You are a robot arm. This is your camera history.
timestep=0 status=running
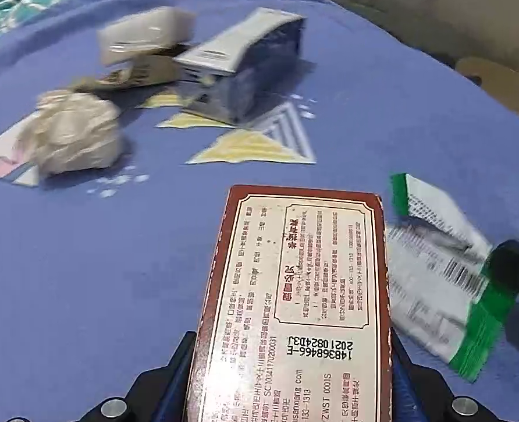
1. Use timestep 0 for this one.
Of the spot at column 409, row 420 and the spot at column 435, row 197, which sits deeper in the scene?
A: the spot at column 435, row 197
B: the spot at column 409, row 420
A
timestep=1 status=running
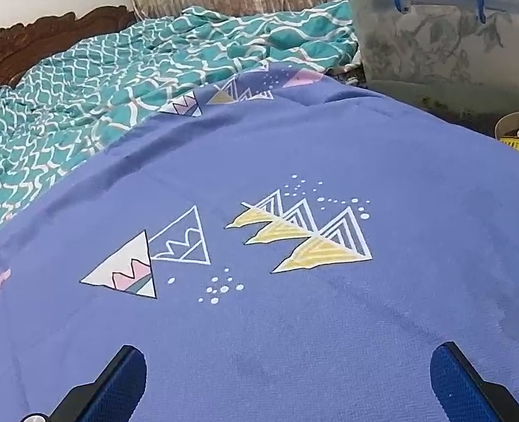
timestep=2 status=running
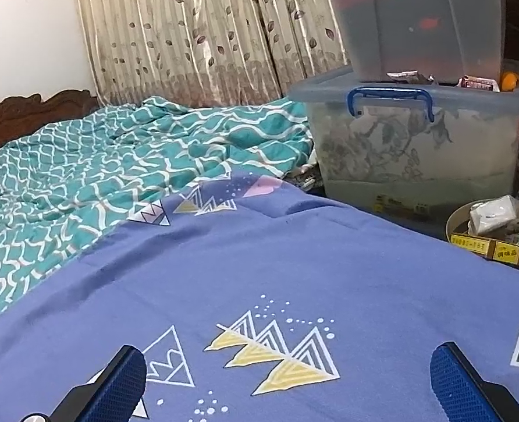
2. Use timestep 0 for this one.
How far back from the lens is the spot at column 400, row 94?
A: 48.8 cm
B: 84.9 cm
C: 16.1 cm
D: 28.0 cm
D
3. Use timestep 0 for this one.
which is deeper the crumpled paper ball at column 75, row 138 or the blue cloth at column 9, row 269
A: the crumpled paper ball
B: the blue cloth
A
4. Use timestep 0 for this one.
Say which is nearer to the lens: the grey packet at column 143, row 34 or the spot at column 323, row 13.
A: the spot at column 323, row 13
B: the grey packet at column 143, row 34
B
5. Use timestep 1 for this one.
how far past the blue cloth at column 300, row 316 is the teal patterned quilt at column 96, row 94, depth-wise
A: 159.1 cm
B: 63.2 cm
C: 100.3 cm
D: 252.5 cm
C
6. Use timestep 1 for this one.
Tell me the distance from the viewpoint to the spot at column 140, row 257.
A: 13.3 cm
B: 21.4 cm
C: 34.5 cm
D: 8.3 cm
C
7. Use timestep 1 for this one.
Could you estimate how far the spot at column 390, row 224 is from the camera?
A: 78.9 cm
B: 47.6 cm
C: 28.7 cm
C
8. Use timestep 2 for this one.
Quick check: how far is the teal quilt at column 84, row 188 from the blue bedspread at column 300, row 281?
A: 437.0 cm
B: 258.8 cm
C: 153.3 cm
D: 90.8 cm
D
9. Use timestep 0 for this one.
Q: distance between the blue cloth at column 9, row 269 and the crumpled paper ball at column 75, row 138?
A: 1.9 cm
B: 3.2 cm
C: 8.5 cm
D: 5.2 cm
C
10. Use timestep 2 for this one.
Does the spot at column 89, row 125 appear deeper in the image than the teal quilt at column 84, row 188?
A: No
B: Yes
B
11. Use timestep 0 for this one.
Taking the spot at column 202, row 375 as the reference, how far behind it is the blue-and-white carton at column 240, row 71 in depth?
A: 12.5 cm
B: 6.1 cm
A
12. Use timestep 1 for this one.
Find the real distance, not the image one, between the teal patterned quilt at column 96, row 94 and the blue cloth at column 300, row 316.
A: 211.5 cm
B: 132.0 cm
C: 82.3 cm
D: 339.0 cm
B
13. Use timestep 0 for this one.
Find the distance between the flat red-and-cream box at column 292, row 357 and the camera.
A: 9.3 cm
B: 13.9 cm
A
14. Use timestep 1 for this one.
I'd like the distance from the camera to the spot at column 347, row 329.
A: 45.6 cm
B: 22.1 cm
B
